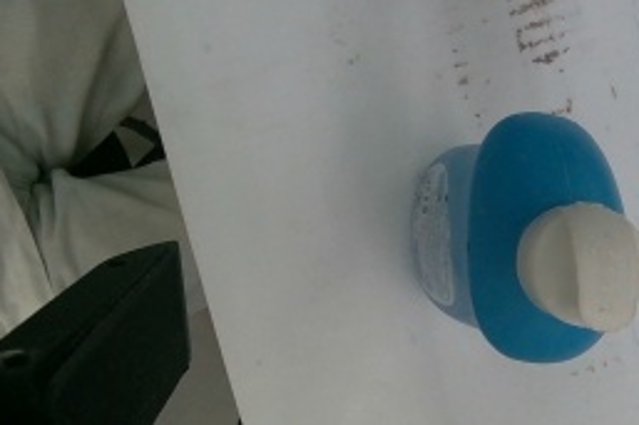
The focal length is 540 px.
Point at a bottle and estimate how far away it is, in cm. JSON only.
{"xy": [528, 242], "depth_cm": 14.7}
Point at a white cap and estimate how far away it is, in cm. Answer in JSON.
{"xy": [583, 254], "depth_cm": 13.5}
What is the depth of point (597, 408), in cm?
33.9
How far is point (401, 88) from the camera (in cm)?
32.7
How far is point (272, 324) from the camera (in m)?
0.326
